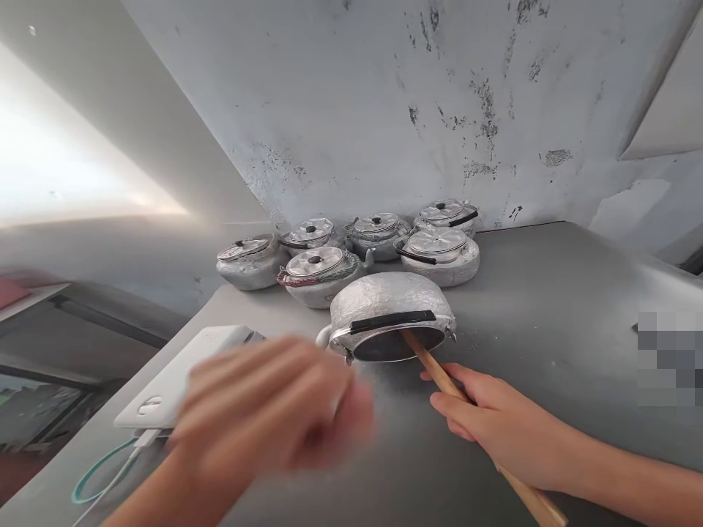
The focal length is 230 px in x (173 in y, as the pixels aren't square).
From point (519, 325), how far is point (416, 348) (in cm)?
16.2

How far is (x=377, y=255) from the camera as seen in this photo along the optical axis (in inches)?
19.60

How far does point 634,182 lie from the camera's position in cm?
41.7

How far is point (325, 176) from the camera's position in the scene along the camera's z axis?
0.537 meters

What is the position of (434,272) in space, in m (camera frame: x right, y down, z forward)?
(0.136, 0.021, 0.361)

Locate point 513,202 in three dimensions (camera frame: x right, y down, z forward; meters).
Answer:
(0.416, -0.210, 0.514)

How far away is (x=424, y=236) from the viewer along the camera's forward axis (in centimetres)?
39.7

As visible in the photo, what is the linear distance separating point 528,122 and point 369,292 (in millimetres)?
534

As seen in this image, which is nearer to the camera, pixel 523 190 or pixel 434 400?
pixel 434 400

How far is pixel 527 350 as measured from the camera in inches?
10.06

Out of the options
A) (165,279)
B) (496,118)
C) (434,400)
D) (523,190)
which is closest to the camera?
(434,400)

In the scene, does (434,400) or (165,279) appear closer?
(434,400)

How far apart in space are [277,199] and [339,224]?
15.6 cm

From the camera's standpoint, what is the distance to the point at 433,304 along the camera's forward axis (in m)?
0.236

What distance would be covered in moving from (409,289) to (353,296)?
0.063 meters

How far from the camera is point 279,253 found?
22.39 inches

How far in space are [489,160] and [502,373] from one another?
53.4 cm

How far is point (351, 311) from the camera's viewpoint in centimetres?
25.1

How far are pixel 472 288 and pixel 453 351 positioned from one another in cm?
14.7

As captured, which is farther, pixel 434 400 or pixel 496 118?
pixel 496 118

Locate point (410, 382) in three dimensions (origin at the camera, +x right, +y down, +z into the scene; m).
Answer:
(0.074, 0.199, 0.281)

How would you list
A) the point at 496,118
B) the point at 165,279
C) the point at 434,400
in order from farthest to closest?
the point at 165,279, the point at 496,118, the point at 434,400

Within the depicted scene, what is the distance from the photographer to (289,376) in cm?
12.3
